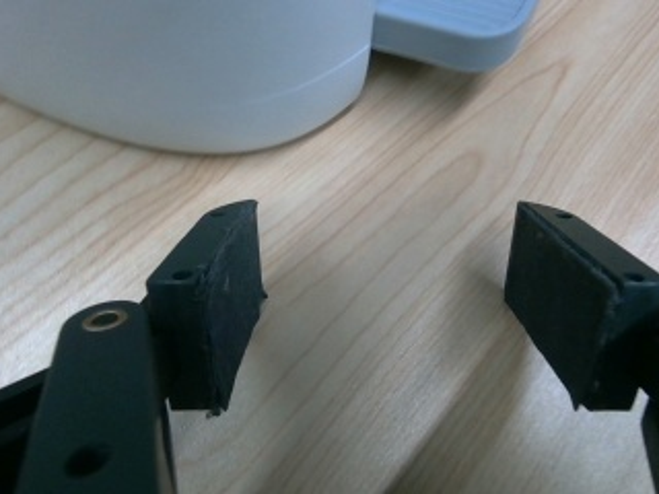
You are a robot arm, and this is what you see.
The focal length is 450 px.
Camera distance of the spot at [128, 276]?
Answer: 11.2cm
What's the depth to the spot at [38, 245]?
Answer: 11.7cm
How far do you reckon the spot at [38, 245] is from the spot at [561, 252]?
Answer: 12.1cm
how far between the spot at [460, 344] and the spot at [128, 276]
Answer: 8.1cm
